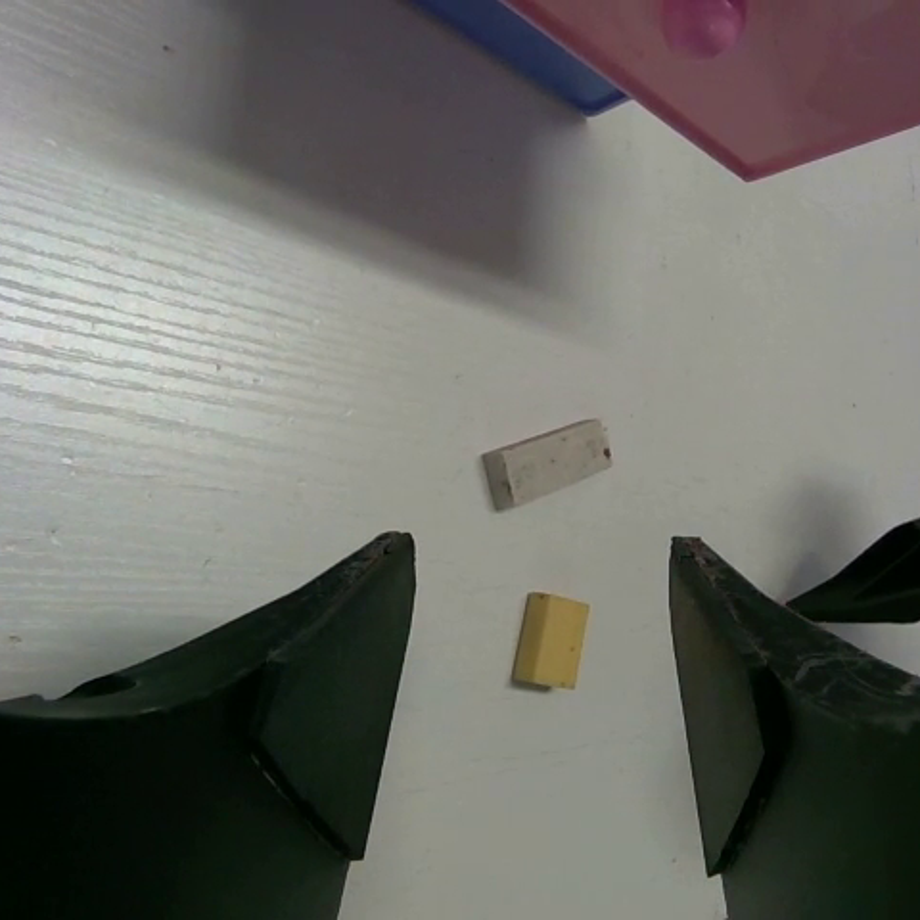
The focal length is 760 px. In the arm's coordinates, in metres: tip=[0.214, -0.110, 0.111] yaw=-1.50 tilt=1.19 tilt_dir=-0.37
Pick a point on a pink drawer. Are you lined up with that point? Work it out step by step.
Pink drawer: at (821, 77)
Where the gripper would land if lowered vertically: (295, 551)
Gap right in the image ≈ 0.070 m
Gap up in the image ≈ 0.120 m
Image right, in the arm's axes = (cos(yaw), sin(yaw)) = (cos(-1.50), sin(-1.50)) = (0.071, -0.997)
Image up, in the arm's axes = (-sin(yaw), cos(yaw)) = (0.997, 0.071)
Move = gap right × image right + gap up × image up = 0.070 × (0.071, -0.997) + 0.120 × (0.997, 0.071) = (0.125, -0.061) m
Goal = tip + move = (0.214, -0.110) + (0.125, -0.061) = (0.339, -0.171) m
Length of the move = √(0.125² + (-0.061)²) = 0.139 m
Lined up (within 0.02 m)? 0.139 ≥ 0.02, so no
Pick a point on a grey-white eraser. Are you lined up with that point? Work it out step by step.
Grey-white eraser: at (545, 464)
Where the gripper would land if lowered vertically: (295, 551)
Gap right in the image ≈ 0.088 m
Gap up in the image ≈ 0.032 m
Image right, in the arm's axes = (cos(yaw), sin(yaw)) = (cos(-1.50), sin(-1.50)) = (0.071, -0.997)
Image up, in the arm's axes = (-sin(yaw), cos(yaw)) = (0.997, 0.071)
Move = gap right × image right + gap up × image up = 0.088 × (0.071, -0.997) + 0.032 × (0.997, 0.071) = (0.038, -0.085) m
Goal = tip + move = (0.214, -0.110) + (0.038, -0.085) = (0.252, -0.195) m
Length of the move = √(0.038² + (-0.085)²) = 0.093 m
Lined up (within 0.02 m)? 0.093 ≥ 0.02, so no
